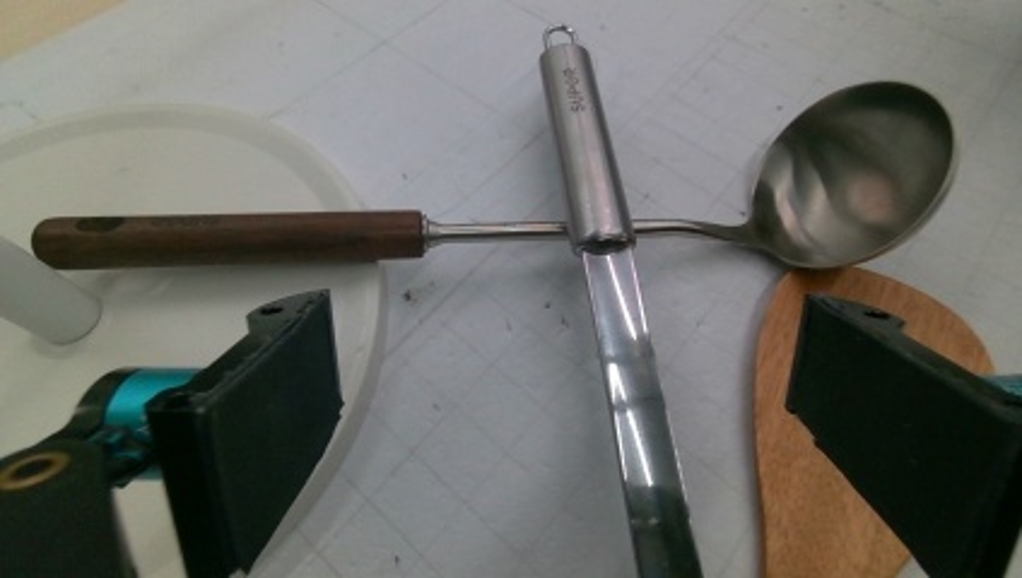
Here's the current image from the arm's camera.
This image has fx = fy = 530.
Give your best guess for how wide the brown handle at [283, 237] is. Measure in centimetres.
1.6 centimetres.
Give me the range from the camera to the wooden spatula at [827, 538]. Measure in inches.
6.1 inches.
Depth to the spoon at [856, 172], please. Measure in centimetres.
18.4 centimetres.
